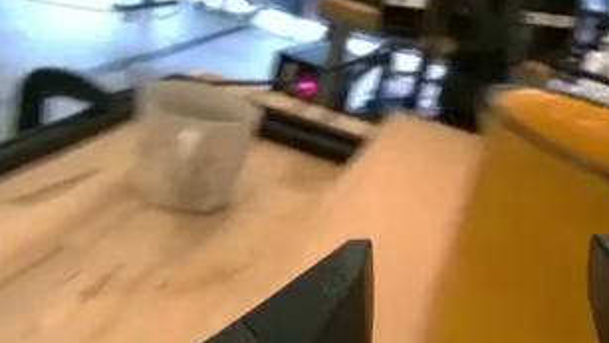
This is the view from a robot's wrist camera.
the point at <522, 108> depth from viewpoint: 230mm
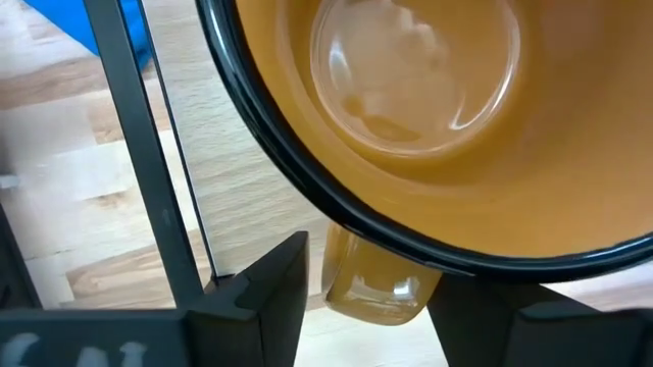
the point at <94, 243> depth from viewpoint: 289mm
